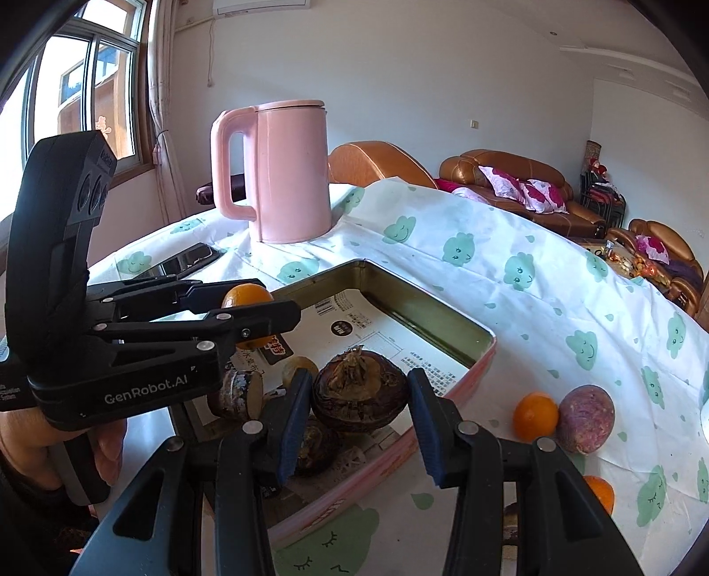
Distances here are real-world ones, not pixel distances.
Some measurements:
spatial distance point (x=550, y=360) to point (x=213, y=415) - 11.5 in.
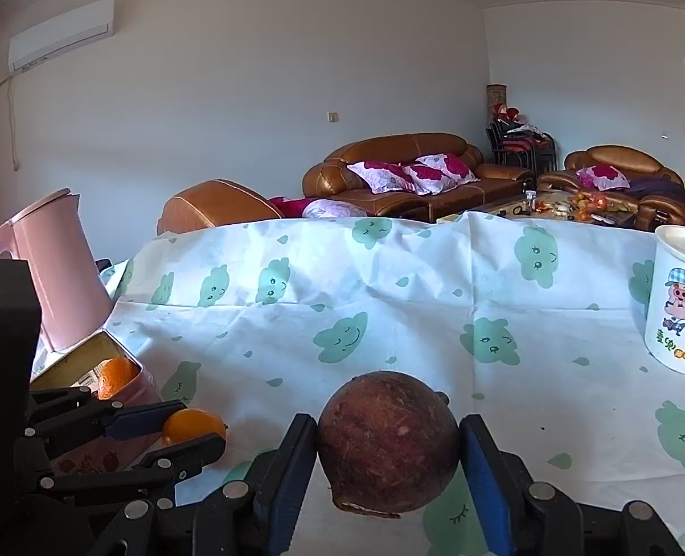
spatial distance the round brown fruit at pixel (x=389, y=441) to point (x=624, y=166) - 153.9 in.
